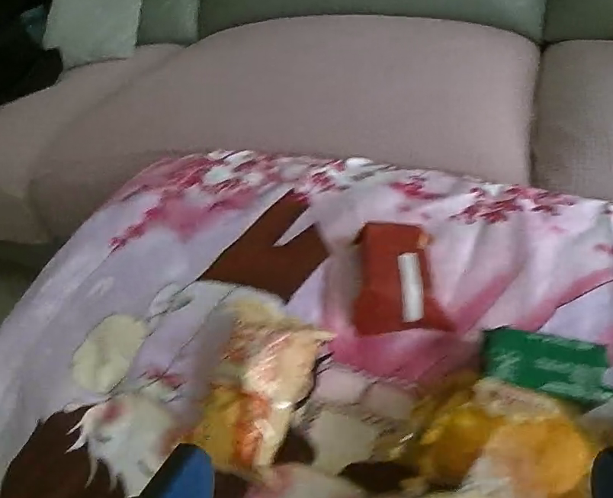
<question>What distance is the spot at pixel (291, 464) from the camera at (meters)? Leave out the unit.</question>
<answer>0.230</answer>
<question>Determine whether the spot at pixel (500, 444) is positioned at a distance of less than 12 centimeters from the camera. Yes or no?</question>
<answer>No</answer>
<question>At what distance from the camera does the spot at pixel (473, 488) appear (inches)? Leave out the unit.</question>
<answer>5.8</answer>
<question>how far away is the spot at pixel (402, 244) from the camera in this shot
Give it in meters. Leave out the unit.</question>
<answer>0.298</answer>
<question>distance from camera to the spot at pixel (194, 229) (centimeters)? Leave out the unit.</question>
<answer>38.8</answer>
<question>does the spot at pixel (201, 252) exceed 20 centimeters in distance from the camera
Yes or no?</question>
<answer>Yes</answer>
